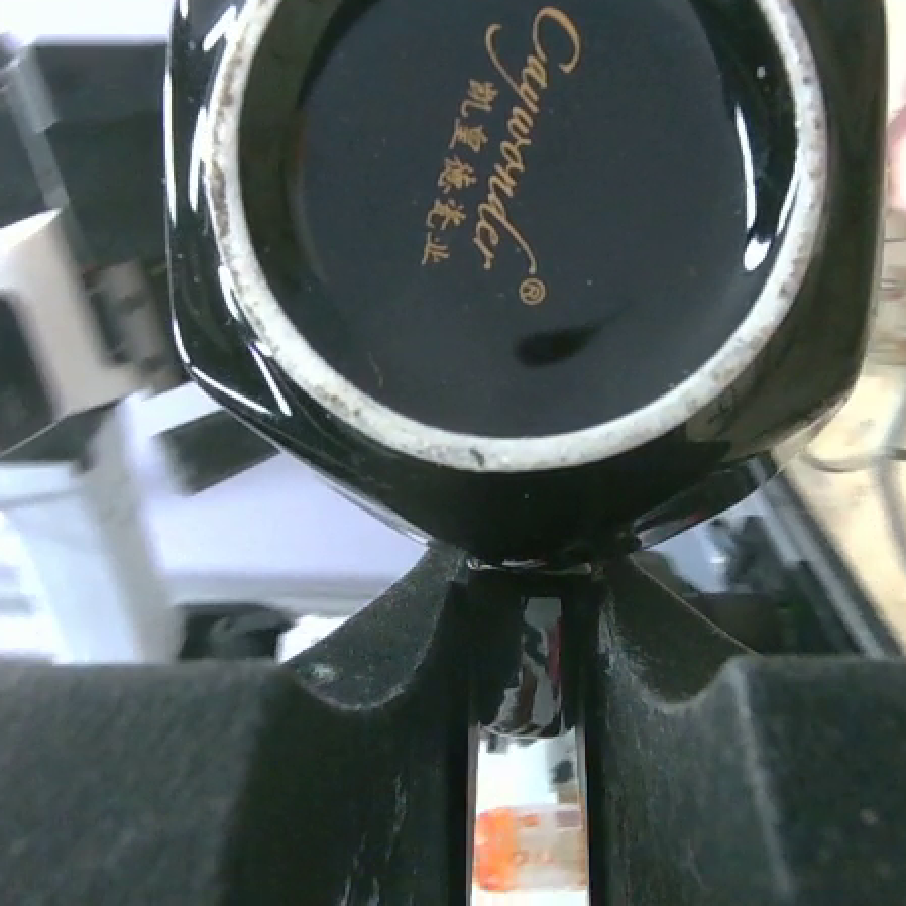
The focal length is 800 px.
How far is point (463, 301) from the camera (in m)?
0.088
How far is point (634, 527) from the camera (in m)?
0.093
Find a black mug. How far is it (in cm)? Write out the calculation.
Location: (523, 224)
Endpoints: (170, 253), (876, 253)
Apparent size = 876 - 170 = 706 px
Real size ≈ 8.0 cm
Depth = focal length × real size / apparent size = 800 × 8.0 / 706 = 9.1 cm
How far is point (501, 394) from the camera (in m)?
0.085
